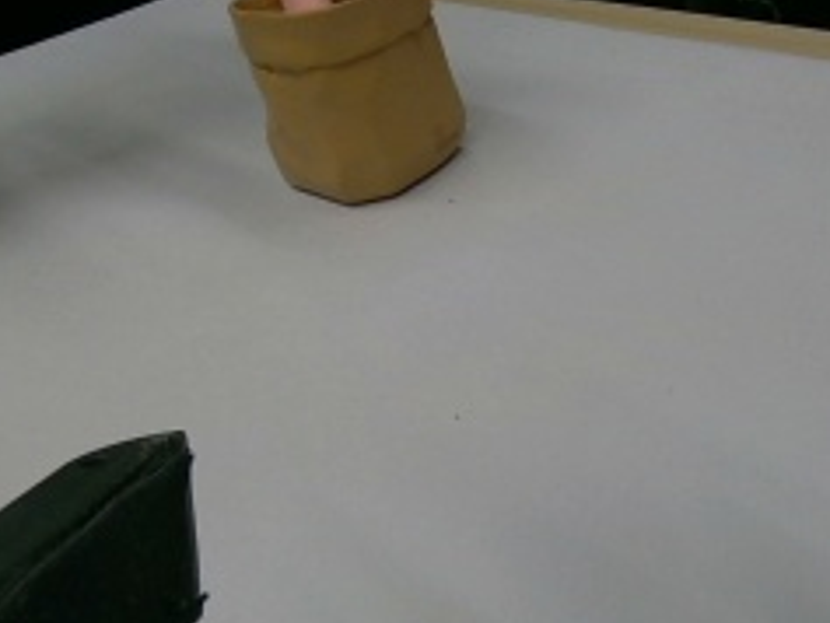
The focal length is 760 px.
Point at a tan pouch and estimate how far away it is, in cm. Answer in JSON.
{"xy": [351, 75], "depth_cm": 28.4}
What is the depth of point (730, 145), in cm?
31.1
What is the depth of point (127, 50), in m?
0.54
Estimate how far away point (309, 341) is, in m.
0.25
